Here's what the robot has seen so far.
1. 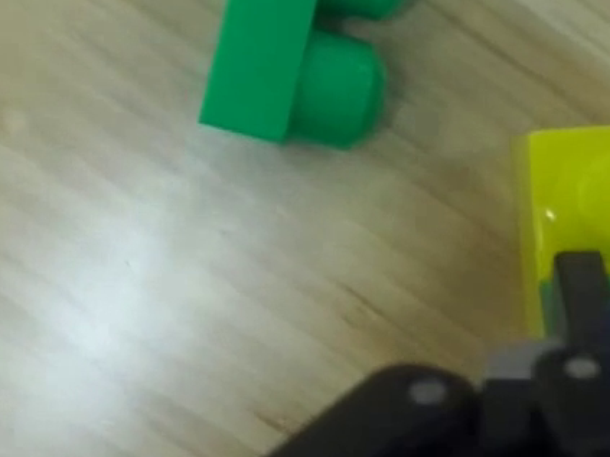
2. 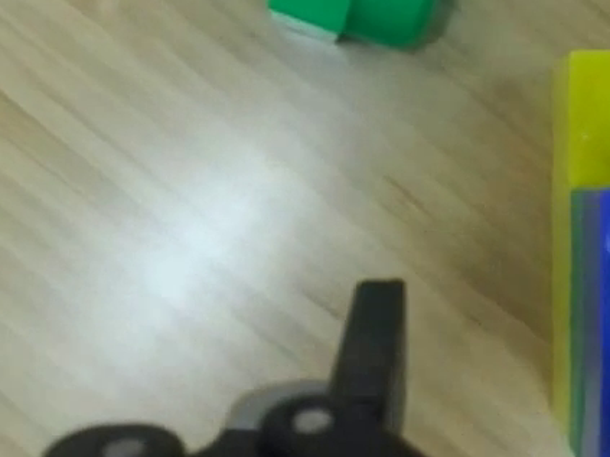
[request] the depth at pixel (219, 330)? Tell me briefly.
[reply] About 301mm from the camera.
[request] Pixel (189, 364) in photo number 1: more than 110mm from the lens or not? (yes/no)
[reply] yes
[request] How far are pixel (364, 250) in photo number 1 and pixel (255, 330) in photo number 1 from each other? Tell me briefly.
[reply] Approximately 34mm.
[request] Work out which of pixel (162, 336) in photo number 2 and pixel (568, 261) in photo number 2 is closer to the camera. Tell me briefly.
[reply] Looks like pixel (568, 261) in photo number 2.
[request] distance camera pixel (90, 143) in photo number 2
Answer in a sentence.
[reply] It's 302mm away.
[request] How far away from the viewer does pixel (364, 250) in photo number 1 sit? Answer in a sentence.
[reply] I'd estimate 271mm.
